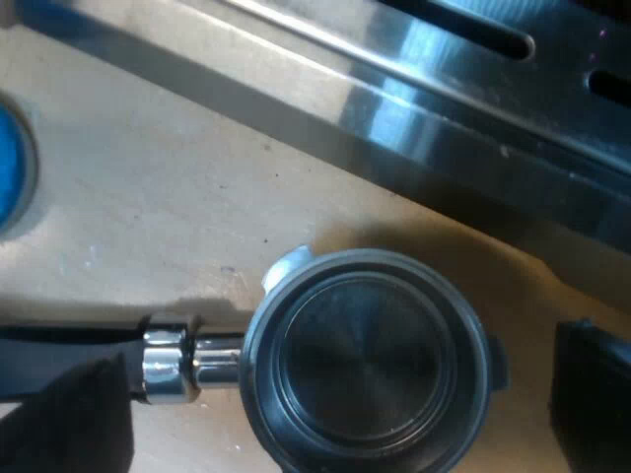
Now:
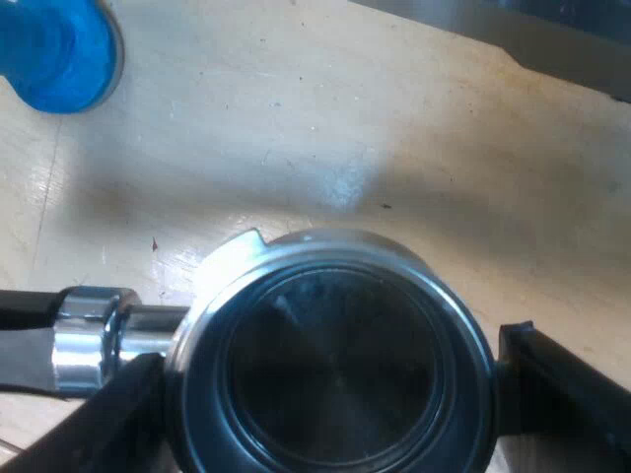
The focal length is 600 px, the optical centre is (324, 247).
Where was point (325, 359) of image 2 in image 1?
moved
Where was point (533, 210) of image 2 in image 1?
[554, 455]
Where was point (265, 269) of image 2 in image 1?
moved
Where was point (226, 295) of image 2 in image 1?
moved
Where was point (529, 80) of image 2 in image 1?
[561, 287]
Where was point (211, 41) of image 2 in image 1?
[155, 179]
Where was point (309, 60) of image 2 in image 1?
[279, 221]
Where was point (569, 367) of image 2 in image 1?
on the gripper
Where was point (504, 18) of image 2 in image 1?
[559, 236]
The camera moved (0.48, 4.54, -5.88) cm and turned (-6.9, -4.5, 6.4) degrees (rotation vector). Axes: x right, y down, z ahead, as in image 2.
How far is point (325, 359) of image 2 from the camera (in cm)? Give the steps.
Match in image 1: it moved, so can't triangulate
Depth ~ 11.9 cm
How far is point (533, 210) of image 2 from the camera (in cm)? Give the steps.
Match in image 1: (554, 455)
Lens distortion: small
Without the rotation = (554, 455) rotated by (6.9, 4.5, -6.4) degrees = (620, 354)
Shift in y = 354 - 210 = 144 px
Pixels from centre = 354 - 247 = 107 px
Depth = (focal length * move down - pixels from centre * move ahead) / shift = (600 * 4.54 - 107 * (-5.88)) / 144 = (2724 - (-629.16)) / 144 = 3353.16 / 144 = 23.3 cm
